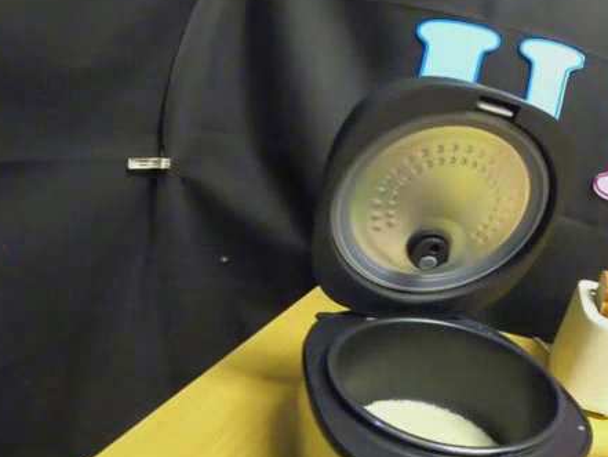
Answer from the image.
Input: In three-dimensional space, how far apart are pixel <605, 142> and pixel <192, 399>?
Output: approx 83.4 centimeters
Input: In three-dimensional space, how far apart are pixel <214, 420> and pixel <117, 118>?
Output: approx 65.6 centimeters
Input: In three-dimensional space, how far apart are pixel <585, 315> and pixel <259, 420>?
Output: approx 45.3 centimeters
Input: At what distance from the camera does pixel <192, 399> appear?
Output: Depth: 47.2 centimeters.
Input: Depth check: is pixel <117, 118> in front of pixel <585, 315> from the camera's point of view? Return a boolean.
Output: False
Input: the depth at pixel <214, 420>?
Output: Pixel <214, 420> sits about 43.7 centimeters away.
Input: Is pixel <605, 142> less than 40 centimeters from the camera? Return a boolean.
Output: False
